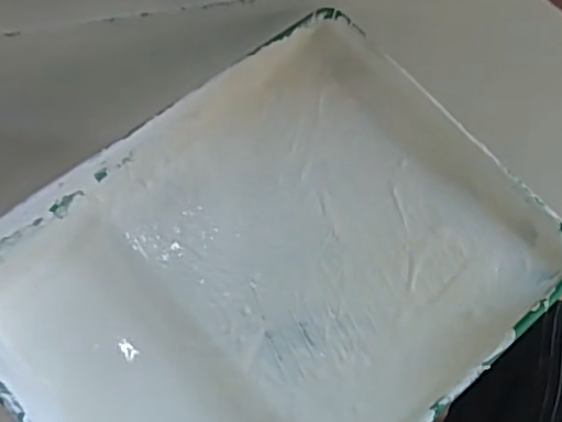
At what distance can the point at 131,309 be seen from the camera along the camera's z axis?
0.452m

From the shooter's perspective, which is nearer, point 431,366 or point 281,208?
point 431,366

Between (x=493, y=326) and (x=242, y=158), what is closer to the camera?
(x=493, y=326)

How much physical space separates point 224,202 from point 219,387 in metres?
0.133

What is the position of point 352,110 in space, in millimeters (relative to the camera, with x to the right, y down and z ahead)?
(54, -74, 485)

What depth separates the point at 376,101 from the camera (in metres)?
0.483

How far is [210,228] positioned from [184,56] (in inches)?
5.30

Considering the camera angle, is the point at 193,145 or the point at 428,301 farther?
the point at 193,145

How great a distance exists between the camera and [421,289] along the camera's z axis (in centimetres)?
43.2

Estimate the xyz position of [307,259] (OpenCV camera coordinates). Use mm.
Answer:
(19, 35, 451)

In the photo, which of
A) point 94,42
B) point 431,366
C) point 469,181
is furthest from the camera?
point 94,42

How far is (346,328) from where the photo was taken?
0.429 m

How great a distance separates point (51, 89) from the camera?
0.507 meters

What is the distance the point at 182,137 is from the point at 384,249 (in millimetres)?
170

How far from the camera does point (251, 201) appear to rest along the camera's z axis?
471 mm

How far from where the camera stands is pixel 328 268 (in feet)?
1.466

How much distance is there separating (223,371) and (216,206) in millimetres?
120

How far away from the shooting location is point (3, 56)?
0.500m

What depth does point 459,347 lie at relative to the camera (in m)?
0.415

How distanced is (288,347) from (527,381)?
0.305 m

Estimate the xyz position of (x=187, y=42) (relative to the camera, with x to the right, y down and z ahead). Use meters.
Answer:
(-0.068, -0.124, 0.504)

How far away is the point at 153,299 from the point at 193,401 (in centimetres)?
7.7

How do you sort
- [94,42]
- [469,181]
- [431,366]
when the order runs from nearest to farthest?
1. [431,366]
2. [469,181]
3. [94,42]
